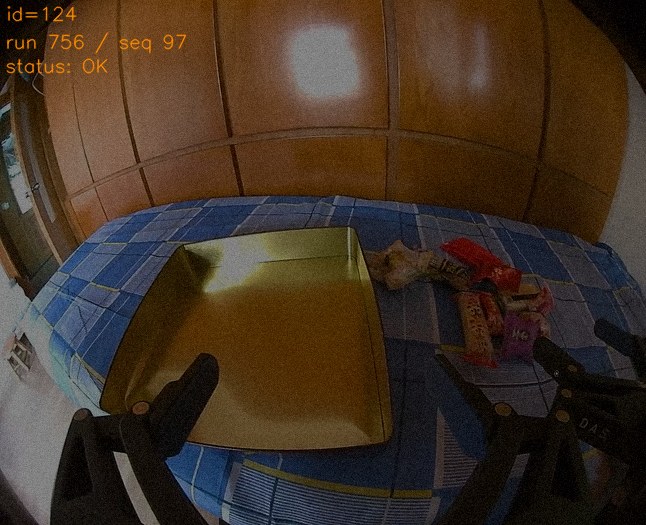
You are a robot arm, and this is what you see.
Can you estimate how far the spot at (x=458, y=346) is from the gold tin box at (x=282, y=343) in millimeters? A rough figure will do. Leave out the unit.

197

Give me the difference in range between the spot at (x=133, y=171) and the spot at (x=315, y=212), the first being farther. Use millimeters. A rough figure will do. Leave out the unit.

128

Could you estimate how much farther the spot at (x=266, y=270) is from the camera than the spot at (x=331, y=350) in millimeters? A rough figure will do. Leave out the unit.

103

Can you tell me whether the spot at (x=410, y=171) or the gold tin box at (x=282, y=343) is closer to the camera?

gold tin box at (x=282, y=343)

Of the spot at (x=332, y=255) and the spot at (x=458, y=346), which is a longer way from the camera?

spot at (x=332, y=255)

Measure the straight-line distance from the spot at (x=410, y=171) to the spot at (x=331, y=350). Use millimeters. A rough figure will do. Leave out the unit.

448

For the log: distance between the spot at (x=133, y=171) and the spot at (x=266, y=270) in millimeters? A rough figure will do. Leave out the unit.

715

